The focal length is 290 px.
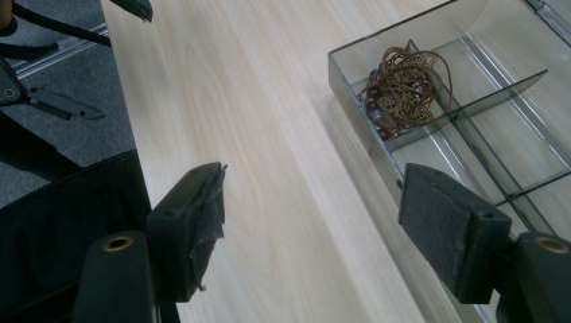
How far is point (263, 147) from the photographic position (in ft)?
0.71

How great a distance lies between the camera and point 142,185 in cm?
33.6

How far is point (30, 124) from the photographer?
102.7 centimetres

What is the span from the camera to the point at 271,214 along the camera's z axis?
199mm

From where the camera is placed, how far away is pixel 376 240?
18.4 cm

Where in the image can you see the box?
(350, 81)

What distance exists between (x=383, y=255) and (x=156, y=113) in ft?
0.66

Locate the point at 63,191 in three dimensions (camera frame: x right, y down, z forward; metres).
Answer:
(-0.315, 0.044, 0.414)

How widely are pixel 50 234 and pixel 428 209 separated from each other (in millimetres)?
363

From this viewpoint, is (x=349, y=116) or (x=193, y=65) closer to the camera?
(x=349, y=116)

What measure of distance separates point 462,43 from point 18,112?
1.39 meters

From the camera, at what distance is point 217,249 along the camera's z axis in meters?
0.20

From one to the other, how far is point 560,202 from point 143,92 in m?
0.31

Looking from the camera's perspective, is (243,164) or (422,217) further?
(243,164)

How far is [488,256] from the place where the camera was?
0.07 m

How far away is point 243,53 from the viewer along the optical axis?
24.6 centimetres

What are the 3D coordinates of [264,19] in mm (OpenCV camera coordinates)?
(-18, -124, 254)

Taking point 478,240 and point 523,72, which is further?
point 523,72
